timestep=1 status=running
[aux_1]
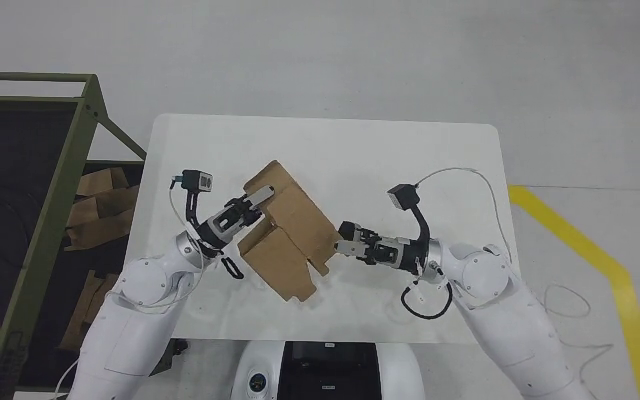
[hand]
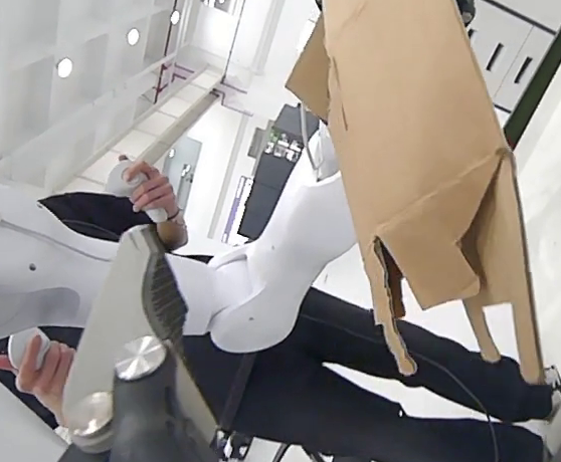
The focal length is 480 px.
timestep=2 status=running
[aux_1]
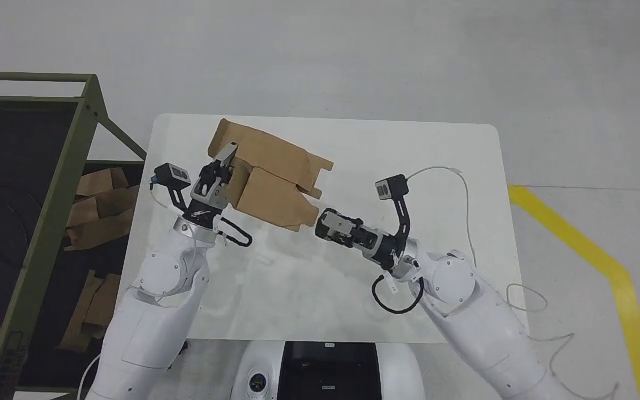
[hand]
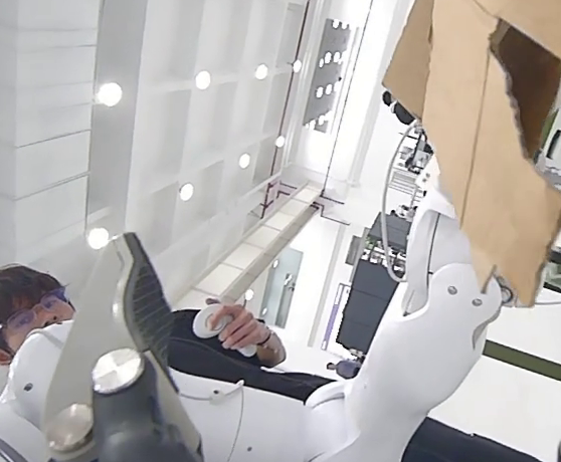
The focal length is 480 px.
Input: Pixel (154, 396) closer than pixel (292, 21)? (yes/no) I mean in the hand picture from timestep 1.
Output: yes
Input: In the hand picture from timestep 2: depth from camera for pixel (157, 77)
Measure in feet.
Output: 20.6 feet
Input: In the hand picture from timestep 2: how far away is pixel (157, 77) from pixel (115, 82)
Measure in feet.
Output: 1.8 feet
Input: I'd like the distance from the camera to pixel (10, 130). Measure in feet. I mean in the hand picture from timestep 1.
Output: 20.1 feet
